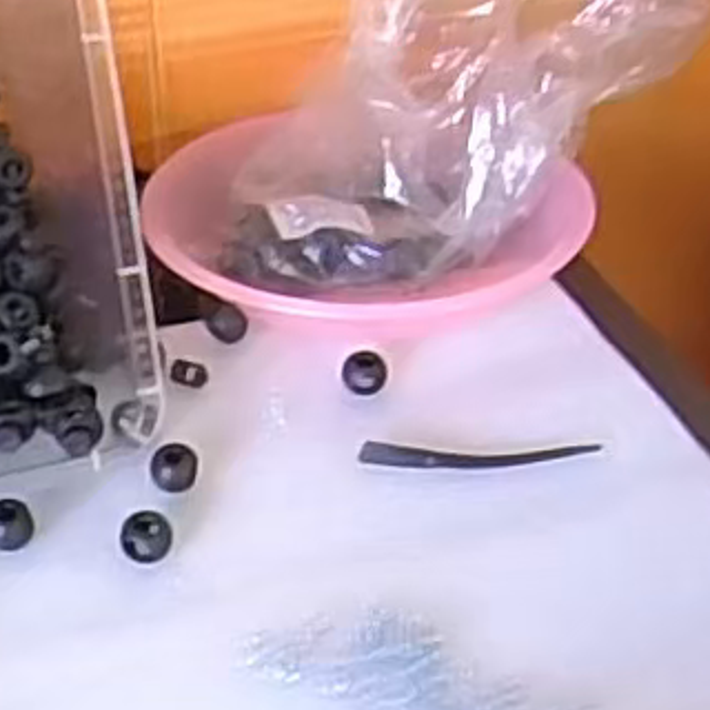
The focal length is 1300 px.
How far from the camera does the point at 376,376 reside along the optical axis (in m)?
0.514

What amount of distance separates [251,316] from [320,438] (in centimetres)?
7.6

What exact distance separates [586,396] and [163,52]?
10.36 inches

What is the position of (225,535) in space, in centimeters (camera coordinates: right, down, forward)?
(-4.5, 6.3, 45.2)

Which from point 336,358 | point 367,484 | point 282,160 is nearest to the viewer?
point 367,484

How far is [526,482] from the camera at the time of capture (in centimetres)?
47.3

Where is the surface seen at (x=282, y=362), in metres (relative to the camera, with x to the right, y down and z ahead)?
(-0.029, 0.003, 0.521)

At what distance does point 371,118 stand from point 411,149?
1.23 inches

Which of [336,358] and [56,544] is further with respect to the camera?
[336,358]

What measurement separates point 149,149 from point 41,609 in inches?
11.16

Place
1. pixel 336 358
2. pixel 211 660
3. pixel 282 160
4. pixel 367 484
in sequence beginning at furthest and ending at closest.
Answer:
pixel 282 160, pixel 336 358, pixel 367 484, pixel 211 660

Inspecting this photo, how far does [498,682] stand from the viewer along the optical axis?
408mm

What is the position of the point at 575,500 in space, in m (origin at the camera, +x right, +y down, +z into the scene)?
(0.078, 0.052, 0.468)

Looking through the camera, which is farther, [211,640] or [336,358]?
[336,358]

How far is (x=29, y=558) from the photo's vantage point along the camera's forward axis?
0.439 m

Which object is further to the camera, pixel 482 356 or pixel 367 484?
pixel 482 356

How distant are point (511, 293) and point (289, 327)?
0.314ft

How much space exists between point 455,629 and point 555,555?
49mm

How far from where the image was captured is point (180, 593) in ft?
1.416

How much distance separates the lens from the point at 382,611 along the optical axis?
16.77 inches

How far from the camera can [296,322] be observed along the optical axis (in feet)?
1.772

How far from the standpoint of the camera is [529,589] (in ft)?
1.449

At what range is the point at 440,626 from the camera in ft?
1.392
